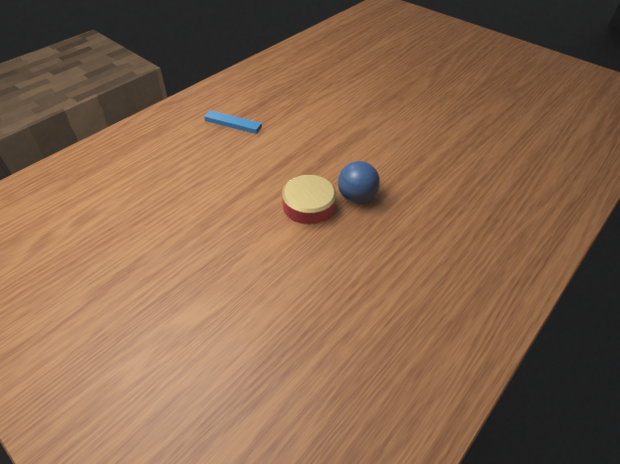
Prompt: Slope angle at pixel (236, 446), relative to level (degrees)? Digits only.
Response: 0

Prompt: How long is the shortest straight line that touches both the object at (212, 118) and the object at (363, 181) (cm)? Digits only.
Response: 21

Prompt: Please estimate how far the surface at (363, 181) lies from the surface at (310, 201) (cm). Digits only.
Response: 9

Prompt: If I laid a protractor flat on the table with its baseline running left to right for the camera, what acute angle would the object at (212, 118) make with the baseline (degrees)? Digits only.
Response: 21

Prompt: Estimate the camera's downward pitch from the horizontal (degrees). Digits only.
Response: 49

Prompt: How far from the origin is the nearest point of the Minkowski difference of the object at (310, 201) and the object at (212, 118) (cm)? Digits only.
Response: 17

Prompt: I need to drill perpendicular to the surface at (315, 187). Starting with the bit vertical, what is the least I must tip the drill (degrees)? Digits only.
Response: 0

